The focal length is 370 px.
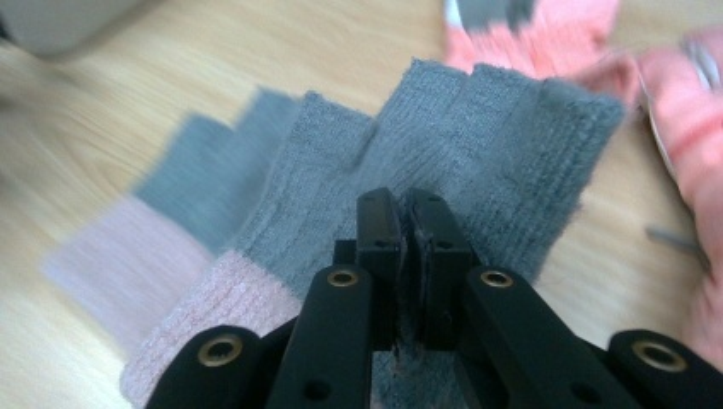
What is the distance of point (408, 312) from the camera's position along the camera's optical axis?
0.087 meters

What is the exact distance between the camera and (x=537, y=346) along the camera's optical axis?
0.053 metres

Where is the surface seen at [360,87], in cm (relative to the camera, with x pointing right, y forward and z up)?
(0.0, 24.4, 7.7)

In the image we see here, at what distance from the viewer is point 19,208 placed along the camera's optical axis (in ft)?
0.707

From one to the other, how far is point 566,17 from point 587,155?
0.494 feet

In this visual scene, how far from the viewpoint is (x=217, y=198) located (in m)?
0.193

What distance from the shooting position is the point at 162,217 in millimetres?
185

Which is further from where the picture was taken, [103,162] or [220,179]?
[103,162]

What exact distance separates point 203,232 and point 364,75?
0.479 ft

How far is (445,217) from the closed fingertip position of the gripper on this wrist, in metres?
0.027

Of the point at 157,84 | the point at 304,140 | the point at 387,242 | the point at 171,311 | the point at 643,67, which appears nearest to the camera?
the point at 387,242

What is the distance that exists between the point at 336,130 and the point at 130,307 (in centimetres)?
13.0

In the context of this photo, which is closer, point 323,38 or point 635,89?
point 635,89

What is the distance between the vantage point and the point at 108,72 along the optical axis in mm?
275

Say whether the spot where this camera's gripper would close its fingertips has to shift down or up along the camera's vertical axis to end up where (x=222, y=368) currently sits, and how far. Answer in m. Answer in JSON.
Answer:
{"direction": "down", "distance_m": 0.017}

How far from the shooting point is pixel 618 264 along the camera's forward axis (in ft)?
0.557

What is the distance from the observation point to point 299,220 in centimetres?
16.5

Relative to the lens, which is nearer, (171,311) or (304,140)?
(171,311)

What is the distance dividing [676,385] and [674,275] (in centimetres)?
15.3

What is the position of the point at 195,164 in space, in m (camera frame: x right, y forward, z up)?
(-0.093, 0.207, 0.022)

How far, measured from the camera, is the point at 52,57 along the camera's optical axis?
282 millimetres

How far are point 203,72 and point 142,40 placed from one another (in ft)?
0.246

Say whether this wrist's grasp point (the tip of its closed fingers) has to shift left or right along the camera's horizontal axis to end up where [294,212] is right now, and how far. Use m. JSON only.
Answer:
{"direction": "left", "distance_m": 0.039}

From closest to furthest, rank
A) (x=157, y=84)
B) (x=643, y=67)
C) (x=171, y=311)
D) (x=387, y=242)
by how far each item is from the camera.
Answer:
(x=387, y=242), (x=171, y=311), (x=643, y=67), (x=157, y=84)

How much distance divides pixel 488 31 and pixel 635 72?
0.074m

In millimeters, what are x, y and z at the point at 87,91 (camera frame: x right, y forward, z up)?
(-197, 265, 82)

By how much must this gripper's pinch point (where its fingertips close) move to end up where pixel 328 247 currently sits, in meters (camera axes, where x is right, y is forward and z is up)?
(-0.022, 0.040, -0.011)
